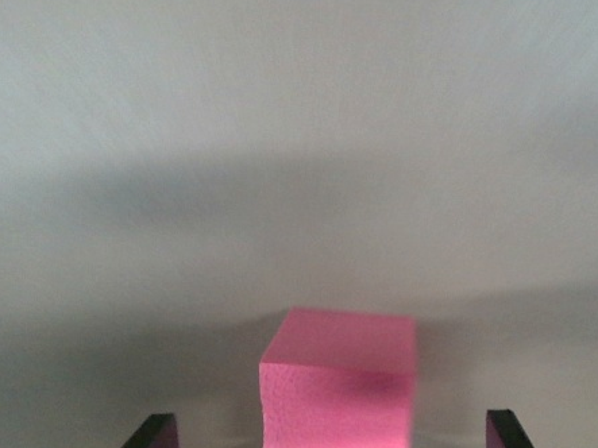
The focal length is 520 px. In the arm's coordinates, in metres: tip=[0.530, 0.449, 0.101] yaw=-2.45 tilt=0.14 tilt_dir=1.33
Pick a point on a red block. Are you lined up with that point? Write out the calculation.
Red block: pixel (338, 409)
Going straight down, the gripper lands at: (351, 361)
Gap right in the image ~ -0.006 m
Gap up in the image ~ -0.016 m
Image right, in the arm's axes = (cos(yaw), sin(yaw)) = (cos(-2.45), sin(-2.45)) = (-0.770, -0.638)
Image up, in the arm's axes = (-sin(yaw), cos(yaw)) = (0.638, -0.770)
Move = gap right * image right + gap up * image up = -0.006 * (-0.770, -0.638) + (-0.016) * (0.638, -0.770) = (-0.006, 0.016) m
New position = tip + move = (0.530, 0.449) + (-0.006, 0.016) = (0.524, 0.465) m
Distance to move = sqrt((-0.006)**2 + 0.016**2) = 0.017 m
Lined up (within 0.02 m)? 0.017 < 0.02, so yes
